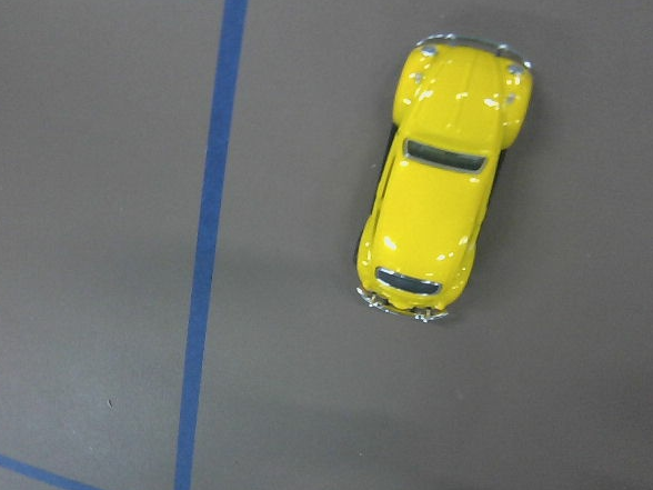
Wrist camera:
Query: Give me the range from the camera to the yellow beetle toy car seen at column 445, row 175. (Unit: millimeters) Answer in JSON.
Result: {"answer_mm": 193}
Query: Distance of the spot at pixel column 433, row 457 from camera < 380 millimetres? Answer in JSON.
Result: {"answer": true}
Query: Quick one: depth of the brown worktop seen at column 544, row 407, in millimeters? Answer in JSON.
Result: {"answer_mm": 245}
